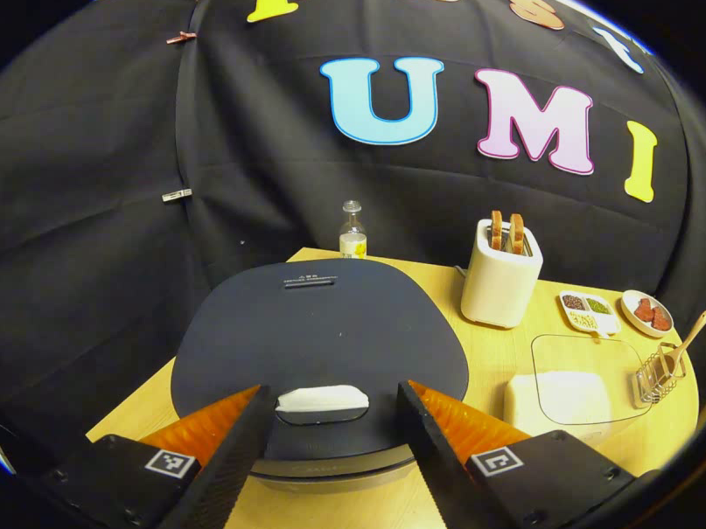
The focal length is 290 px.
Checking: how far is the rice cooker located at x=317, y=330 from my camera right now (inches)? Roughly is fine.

8 inches

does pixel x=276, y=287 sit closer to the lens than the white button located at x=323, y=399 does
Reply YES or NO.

NO

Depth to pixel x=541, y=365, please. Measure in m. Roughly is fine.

0.35 metres

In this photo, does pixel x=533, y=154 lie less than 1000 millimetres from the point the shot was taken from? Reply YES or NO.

YES

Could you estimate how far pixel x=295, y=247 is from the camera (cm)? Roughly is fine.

83 centimetres

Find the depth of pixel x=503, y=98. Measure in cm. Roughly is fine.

52 centimetres

